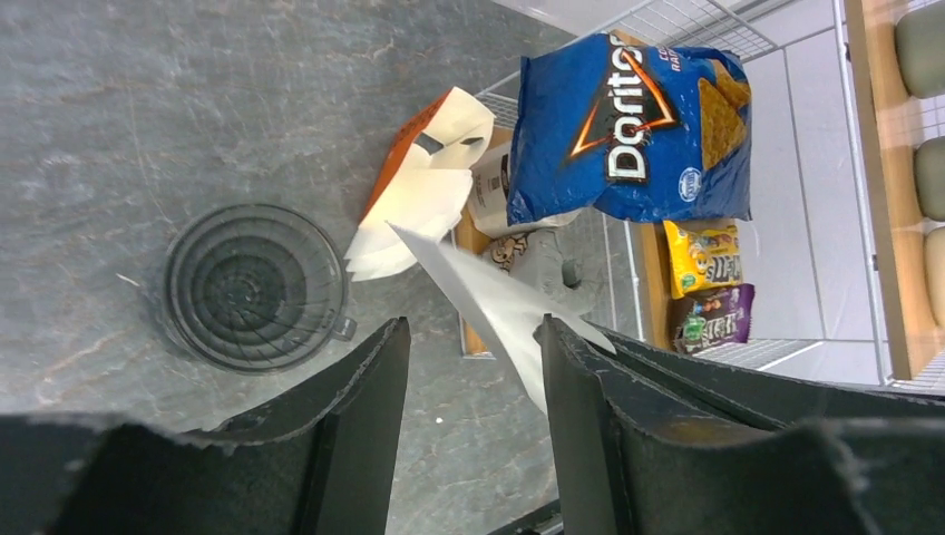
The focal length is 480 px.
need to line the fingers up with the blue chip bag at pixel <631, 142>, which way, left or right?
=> right
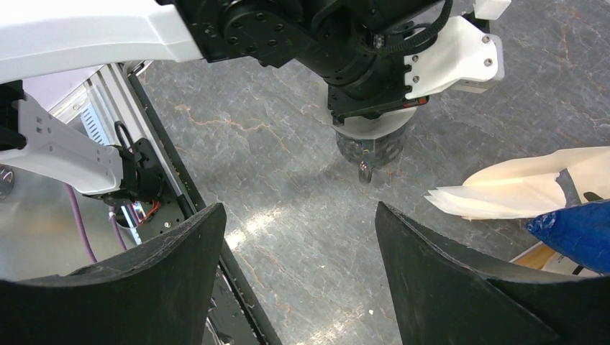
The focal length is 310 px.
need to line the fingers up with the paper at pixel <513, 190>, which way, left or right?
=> right
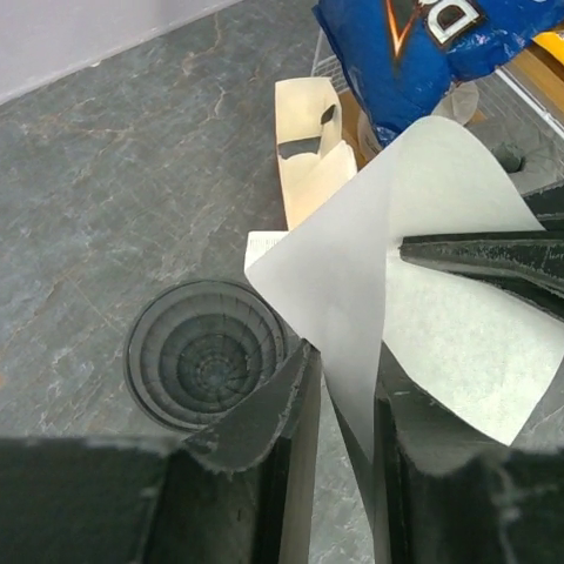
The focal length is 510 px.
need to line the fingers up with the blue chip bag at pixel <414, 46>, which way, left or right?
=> right
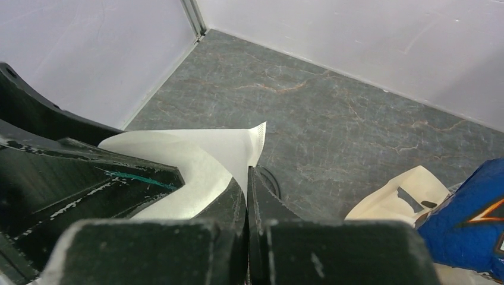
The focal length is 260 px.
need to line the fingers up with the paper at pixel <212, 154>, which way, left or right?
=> left
